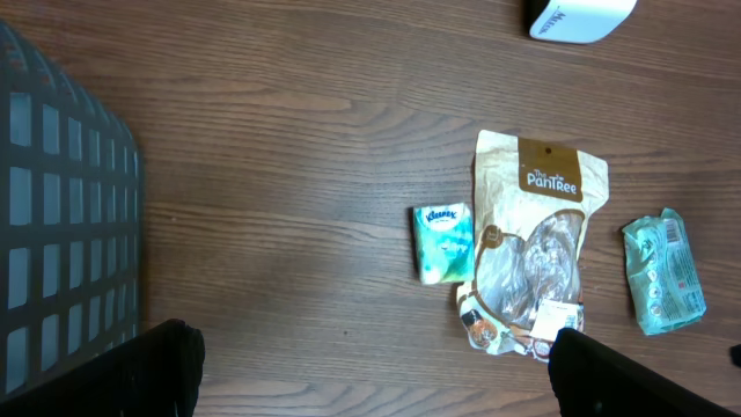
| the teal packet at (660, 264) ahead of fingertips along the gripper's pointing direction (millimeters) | 262 |
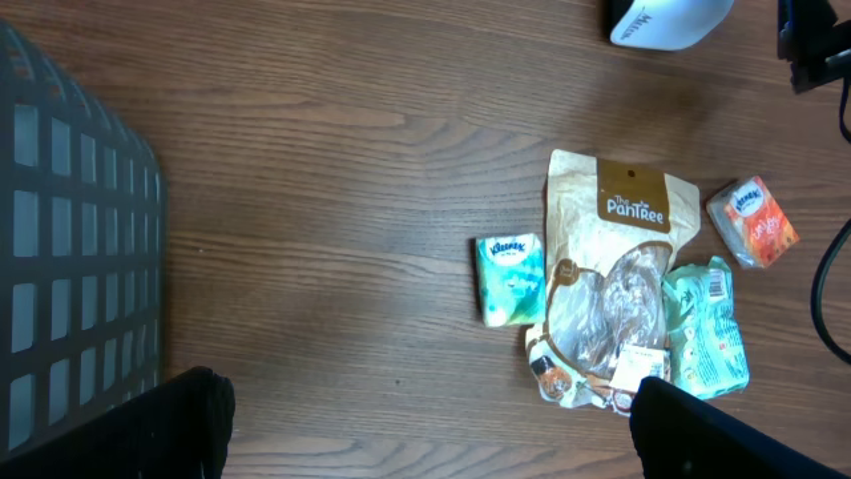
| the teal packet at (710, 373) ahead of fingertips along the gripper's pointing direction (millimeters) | 224 |
